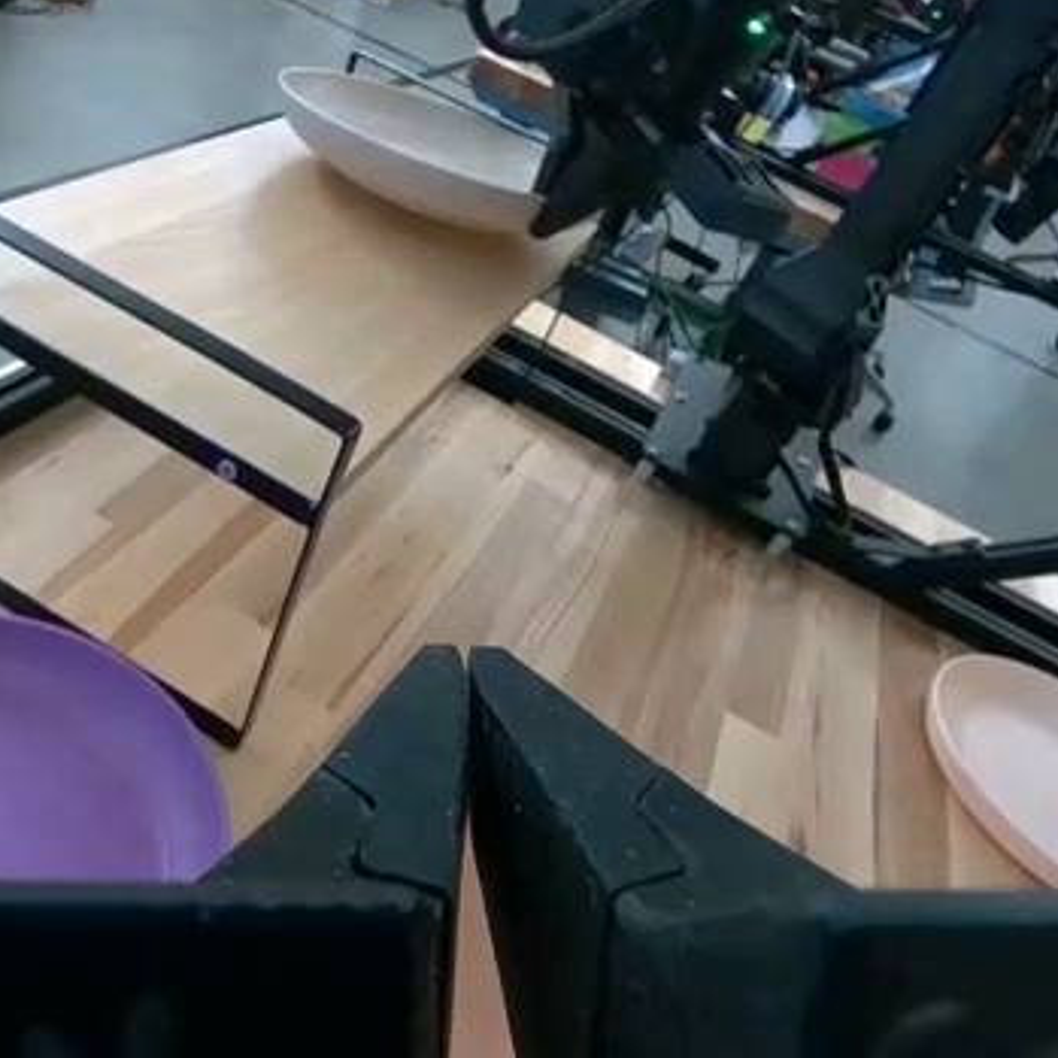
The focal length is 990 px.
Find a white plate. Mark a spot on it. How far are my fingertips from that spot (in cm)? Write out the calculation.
Where the fingertips would meet: pixel (476, 692), depth ≈ 11.0 cm
White plate: pixel (416, 165), depth ≈ 47.3 cm
Forward = object depth − fingertip depth = 47.3 − 11.0 = 36.3 cm
Right of the fingertips ≈ 0.5 cm
Down from the fingertips ≈ -19.1 cm
Straight-line distance = √(forward² + right² + down²) = √(36.3² + 0.5² + (-19.1)²) = 41.0 cm
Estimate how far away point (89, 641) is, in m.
0.400
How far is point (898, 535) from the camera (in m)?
0.722
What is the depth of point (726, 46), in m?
0.410
